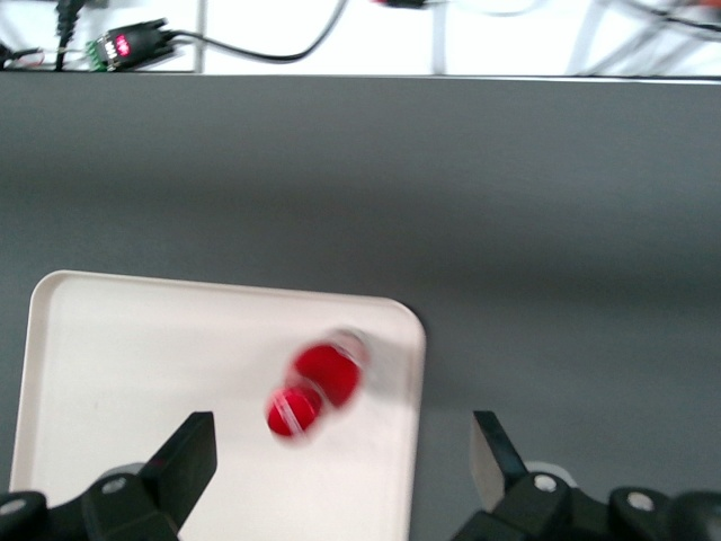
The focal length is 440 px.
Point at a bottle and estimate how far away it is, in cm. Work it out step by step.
Location: (323, 377)
Opposite edges: (296, 356), (333, 408)
Span in the image = sqrt((333 - 296)**2 + (408 - 356)**2) = 64 px
Real span ~ 4.5 cm
Depth = focal length * real span / span in the image = 440 * 4.5 / 64 = 30.9 cm
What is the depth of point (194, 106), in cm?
42.5
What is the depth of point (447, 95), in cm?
40.8
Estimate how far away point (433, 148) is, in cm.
40.7
